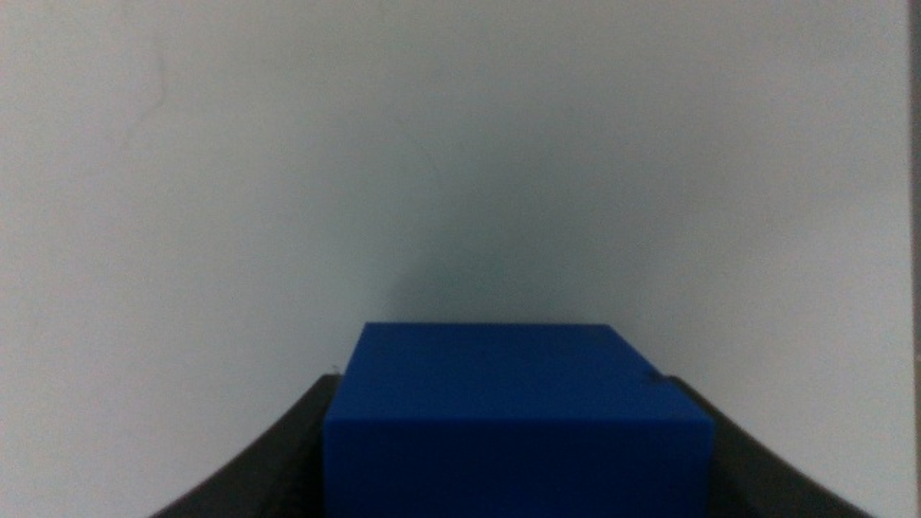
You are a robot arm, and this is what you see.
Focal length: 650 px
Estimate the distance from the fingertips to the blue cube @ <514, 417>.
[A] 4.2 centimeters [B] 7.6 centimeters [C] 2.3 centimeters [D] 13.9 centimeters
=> C
